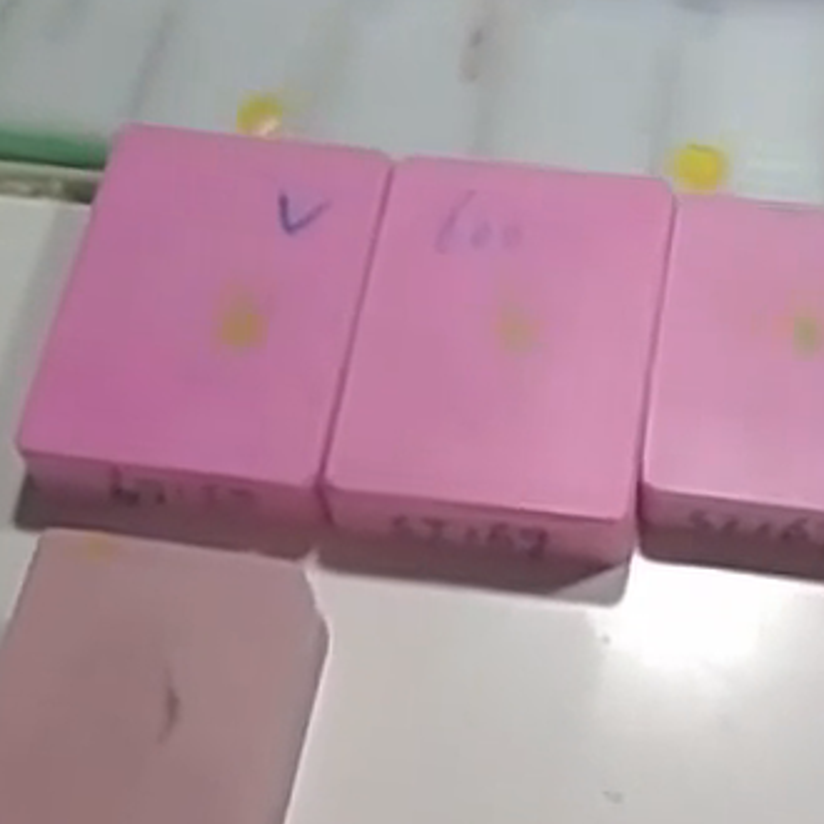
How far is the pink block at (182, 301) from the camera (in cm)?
33.2
